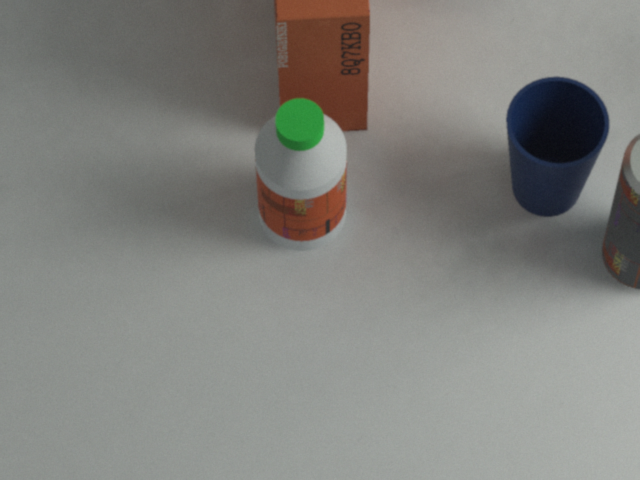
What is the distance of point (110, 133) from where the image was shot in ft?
5.219

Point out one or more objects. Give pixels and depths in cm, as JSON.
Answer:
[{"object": "cup", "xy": [554, 136], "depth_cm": 155.5}]

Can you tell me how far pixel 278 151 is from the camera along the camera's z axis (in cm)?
146.4

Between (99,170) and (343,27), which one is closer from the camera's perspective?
(343,27)

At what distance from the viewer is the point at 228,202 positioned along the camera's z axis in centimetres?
156.8

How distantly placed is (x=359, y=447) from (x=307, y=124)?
20.9 cm

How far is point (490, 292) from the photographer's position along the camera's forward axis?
1.538m

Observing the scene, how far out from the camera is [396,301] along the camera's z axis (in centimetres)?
153.6

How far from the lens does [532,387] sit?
1510 mm

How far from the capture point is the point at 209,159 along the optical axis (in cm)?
158.2

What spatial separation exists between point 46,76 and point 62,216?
0.353 ft

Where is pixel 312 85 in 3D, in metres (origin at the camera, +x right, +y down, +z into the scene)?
(-0.005, -0.100, 1.530)

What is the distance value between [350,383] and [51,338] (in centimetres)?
19.6

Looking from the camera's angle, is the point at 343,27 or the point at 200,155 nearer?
the point at 343,27

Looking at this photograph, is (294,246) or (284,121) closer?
(284,121)

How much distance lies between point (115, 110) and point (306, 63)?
163 millimetres

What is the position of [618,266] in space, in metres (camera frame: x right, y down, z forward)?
(0.192, 0.017, 1.519)

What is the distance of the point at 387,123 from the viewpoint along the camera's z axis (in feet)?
5.225
